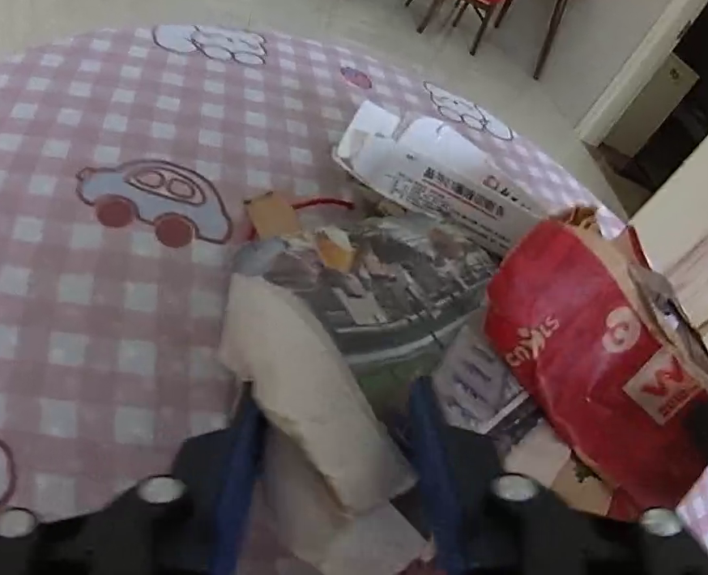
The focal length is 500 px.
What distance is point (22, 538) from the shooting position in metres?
0.060

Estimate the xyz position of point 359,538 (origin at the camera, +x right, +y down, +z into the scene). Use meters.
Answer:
(0.002, 0.062, 0.112)

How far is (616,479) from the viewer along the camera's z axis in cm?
14.0

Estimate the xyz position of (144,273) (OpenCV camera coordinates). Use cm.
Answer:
(-7.6, -0.5, 17.1)

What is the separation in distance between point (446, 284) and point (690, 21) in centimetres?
286.8

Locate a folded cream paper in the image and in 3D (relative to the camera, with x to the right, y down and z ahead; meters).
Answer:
(306, 376), at (-0.011, 0.021, 0.114)

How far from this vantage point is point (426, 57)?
2.292m

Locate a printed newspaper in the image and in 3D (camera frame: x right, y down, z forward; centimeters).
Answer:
[395,287], at (1.2, 0.0, 14.8)

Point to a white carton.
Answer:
(436, 174)

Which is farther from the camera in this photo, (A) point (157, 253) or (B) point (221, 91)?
(B) point (221, 91)

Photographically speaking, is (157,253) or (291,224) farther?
(291,224)

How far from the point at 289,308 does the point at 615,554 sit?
0.093 m

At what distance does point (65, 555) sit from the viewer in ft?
0.205

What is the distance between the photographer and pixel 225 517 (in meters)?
0.077

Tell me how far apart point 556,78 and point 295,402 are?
3211mm

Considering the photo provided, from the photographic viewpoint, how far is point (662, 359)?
0.439 ft

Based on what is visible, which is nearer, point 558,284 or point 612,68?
point 558,284

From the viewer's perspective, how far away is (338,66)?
1.072ft

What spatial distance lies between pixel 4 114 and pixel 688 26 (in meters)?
2.945

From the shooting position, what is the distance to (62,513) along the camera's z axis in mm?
114
